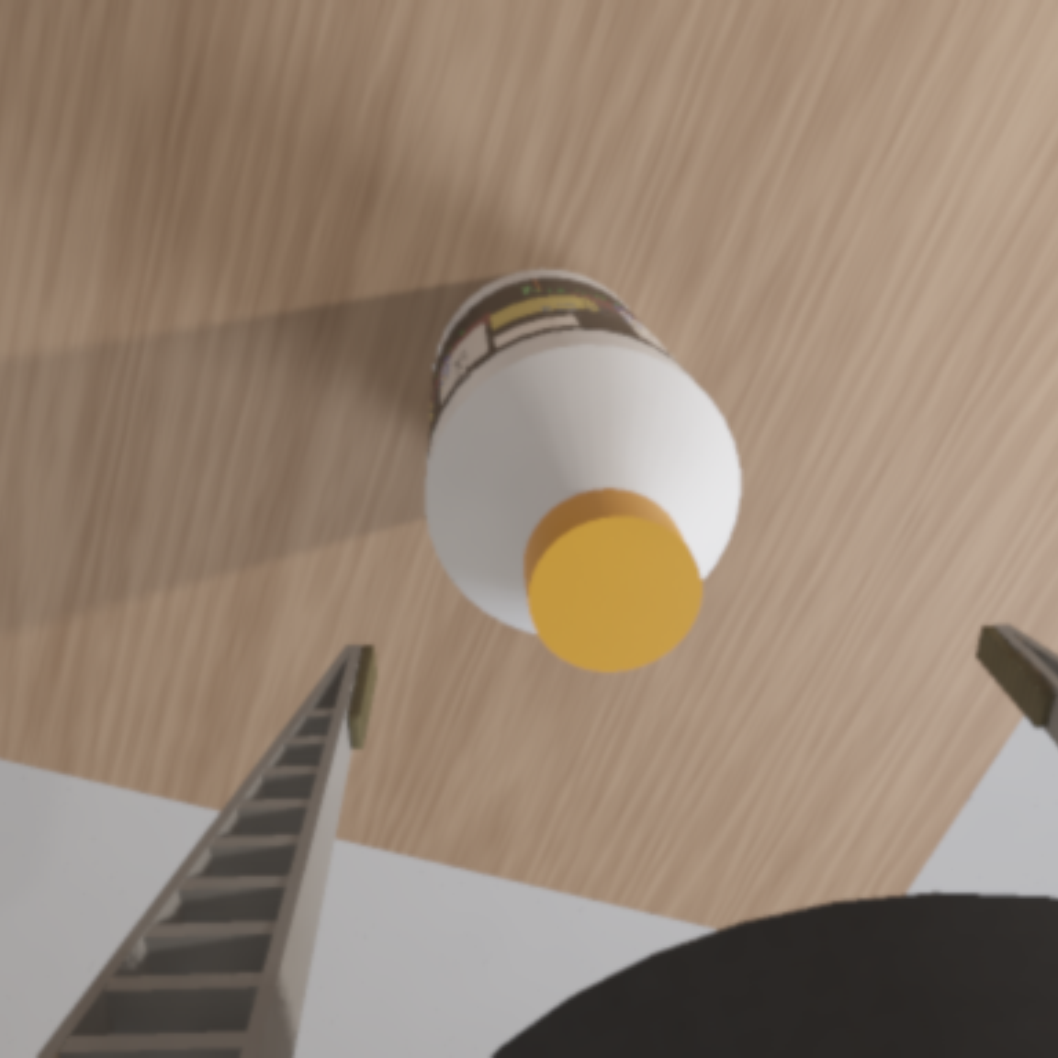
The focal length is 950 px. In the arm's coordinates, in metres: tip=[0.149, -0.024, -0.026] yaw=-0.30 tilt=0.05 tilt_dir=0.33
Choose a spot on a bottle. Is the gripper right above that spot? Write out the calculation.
Bottle: pixel (574, 472)
Going straight down, the gripper lands at: (666, 627)
Offset right in the image ≈ -0.014 m
Offset up in the image ≈ 0.022 m
Image right, in the arm's axes = (cos(yaw), sin(yaw)) = (cos(-0.30), sin(-0.30)) = (0.955, -0.296)
Image up, in the arm's axes = (-sin(yaw), cos(yaw)) = (0.296, 0.955)
Move = offset right · image right + offset up · image up = -0.014 · (0.955, -0.296) + 0.022 · (0.296, 0.955) = (-0.007, 0.025) m
Target = tip + move = (0.149, -0.024) + (-0.007, 0.025) = (0.142, 0.001) m
Length of the move = √((-0.007)² + 0.025²) = 0.026 m
Lined up (within 0.02 m)? 0.026 ≥ 0.02, so no
